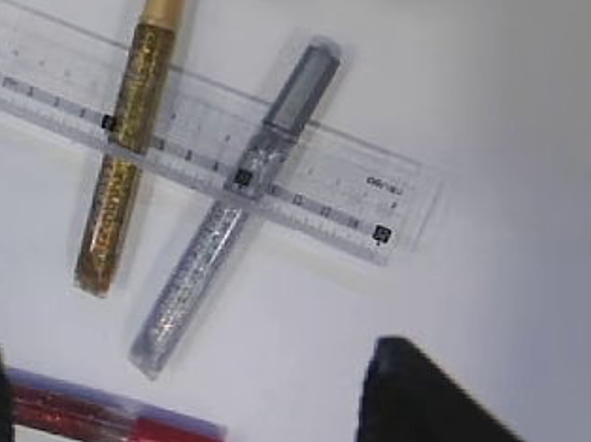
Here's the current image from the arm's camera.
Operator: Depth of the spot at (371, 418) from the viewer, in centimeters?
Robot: 11.4 centimeters
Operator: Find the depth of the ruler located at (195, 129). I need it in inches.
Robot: 12.8 inches
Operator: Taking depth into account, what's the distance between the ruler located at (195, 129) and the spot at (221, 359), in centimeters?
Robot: 8.4 centimeters
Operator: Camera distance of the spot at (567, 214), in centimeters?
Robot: 32.7 centimeters
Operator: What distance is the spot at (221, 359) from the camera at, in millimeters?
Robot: 339 millimeters
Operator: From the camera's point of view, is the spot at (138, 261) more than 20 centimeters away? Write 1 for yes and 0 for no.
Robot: 1
